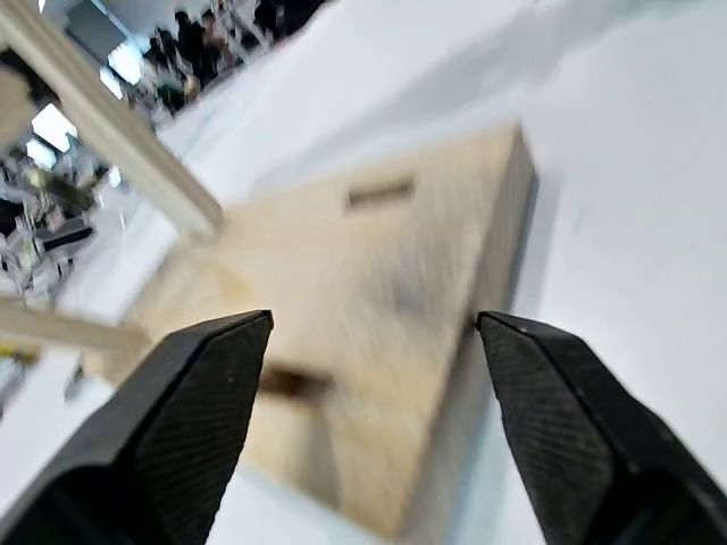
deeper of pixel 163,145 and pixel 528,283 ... pixel 163,145
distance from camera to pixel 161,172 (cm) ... 22.8
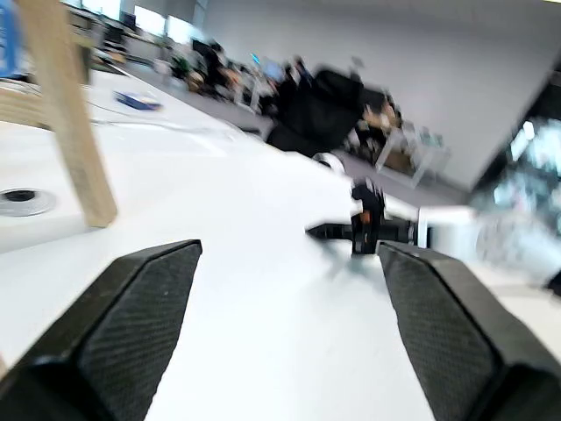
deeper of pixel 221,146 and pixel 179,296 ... pixel 221,146
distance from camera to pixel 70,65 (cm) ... 19.3
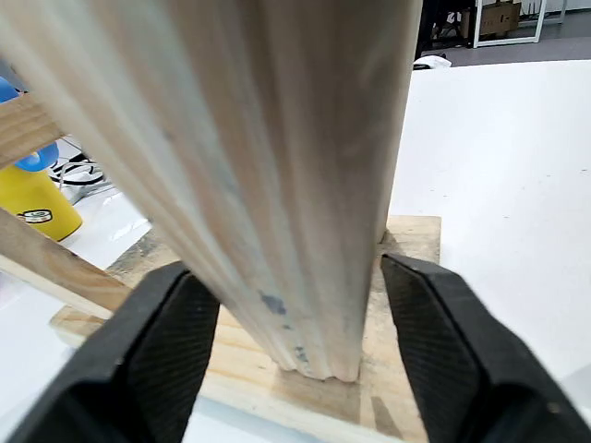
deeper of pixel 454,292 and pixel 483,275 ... pixel 483,275
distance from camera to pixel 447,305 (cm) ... 6.0
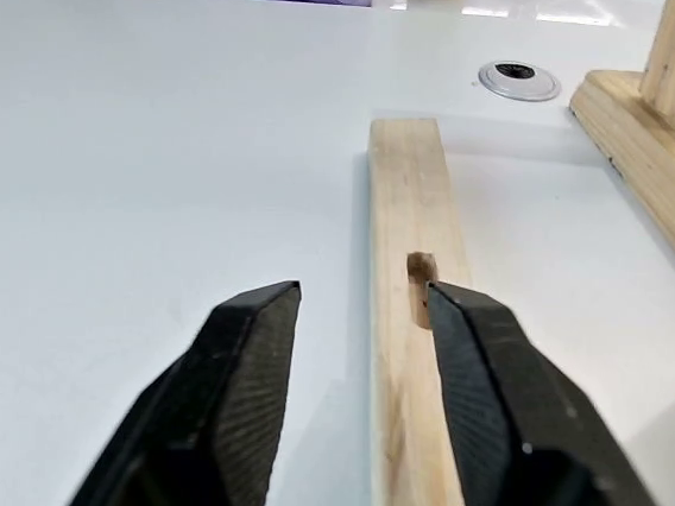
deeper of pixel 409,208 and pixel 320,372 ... pixel 409,208
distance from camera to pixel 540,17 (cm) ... 38.9
